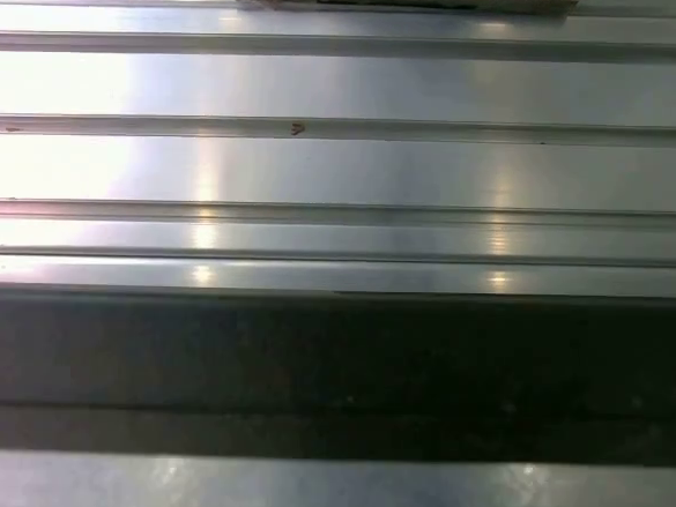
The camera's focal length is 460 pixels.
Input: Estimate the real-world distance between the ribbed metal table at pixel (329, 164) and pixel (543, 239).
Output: 10.5 centimeters
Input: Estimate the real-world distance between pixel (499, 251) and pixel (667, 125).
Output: 10.0 centimeters
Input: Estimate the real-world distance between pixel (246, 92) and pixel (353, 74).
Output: 5.1 centimeters
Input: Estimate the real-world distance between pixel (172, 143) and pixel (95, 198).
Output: 4.4 centimeters
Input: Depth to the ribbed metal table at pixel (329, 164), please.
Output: 21.5 centimeters
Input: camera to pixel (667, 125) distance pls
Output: 21.8 centimeters
